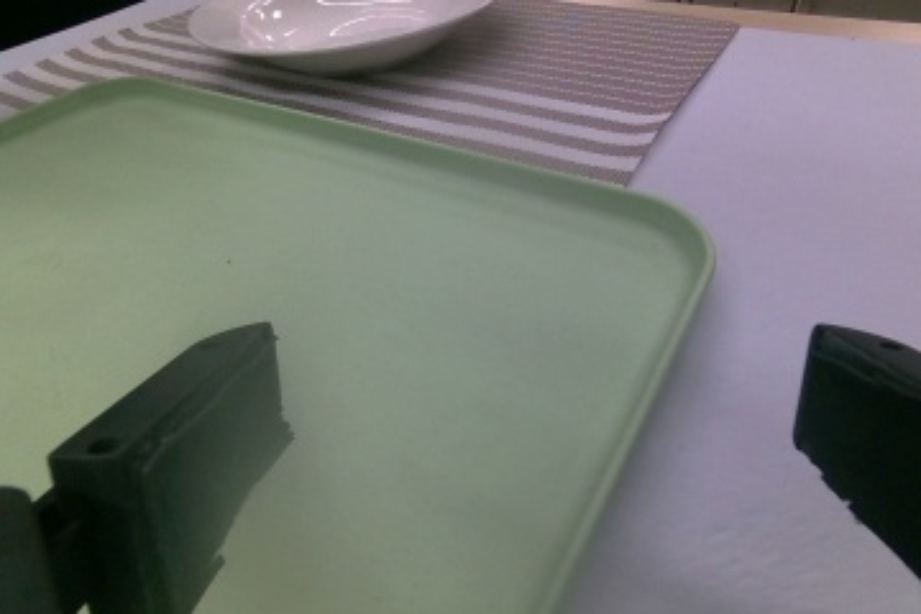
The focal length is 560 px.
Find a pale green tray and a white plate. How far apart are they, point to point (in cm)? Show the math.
Pale green tray: pixel (477, 287), depth: about 19.7 cm
White plate: pixel (249, 26), depth: about 37.3 cm
Difference across the image: about 24.0 cm
Depth difference = 37.3 - 19.7 = 17.6 cm
Distance = sqrt(difference across the image^2 + depth difference^2) = sqrt(24.0^2 + 17.6^2) = 29.8 cm
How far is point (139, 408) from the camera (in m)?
0.06
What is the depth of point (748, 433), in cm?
15.2
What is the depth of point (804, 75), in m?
0.29
